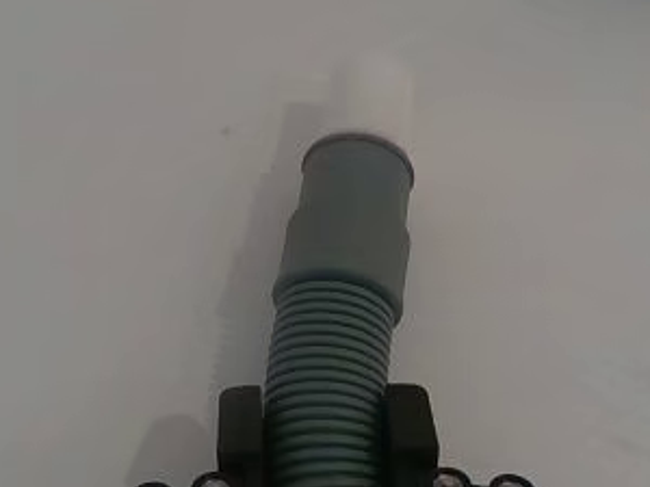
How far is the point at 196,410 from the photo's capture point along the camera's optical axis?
0.616 feet

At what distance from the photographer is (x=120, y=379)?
0.628ft

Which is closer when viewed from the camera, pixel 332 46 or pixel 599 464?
pixel 599 464

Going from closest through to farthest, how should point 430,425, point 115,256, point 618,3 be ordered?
point 430,425 < point 115,256 < point 618,3

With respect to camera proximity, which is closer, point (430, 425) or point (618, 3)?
point (430, 425)

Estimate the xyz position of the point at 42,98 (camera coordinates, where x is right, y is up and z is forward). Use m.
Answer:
(-0.079, 0.040, 0.238)

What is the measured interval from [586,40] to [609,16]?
13 millimetres

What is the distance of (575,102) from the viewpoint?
0.239 metres

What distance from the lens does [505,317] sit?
0.200m

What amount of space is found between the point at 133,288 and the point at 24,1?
10.9 centimetres

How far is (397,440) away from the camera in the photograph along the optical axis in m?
0.151

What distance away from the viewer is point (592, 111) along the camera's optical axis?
0.778 ft

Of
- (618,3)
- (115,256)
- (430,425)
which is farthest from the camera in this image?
(618,3)

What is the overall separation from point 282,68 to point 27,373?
0.111 m

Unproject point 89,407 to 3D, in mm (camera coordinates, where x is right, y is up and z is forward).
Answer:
(-53, -37, 187)

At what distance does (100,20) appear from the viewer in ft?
0.837

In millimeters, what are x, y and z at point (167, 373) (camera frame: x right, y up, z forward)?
(-36, -30, 192)

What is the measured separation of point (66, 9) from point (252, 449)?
0.541 ft

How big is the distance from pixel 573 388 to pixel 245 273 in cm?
8.1

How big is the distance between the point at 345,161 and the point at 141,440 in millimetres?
75

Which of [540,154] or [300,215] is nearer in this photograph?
[300,215]

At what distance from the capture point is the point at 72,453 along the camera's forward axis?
18.1 cm

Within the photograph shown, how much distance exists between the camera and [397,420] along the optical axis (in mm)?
155
